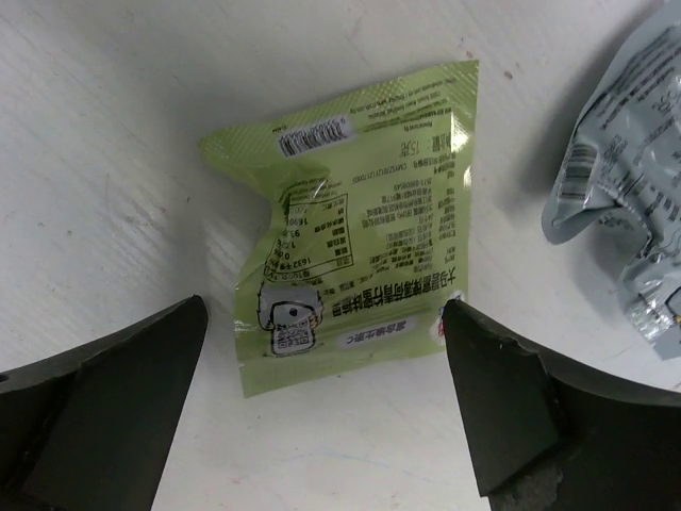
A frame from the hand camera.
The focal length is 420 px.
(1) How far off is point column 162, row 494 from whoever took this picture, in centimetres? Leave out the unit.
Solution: 17.6
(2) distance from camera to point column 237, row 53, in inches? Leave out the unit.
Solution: 4.8
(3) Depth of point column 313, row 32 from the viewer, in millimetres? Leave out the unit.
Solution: 124
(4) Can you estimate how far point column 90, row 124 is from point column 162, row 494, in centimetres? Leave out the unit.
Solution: 15.0
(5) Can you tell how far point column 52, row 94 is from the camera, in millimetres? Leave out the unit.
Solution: 120
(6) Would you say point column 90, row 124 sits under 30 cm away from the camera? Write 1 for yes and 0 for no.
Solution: 1
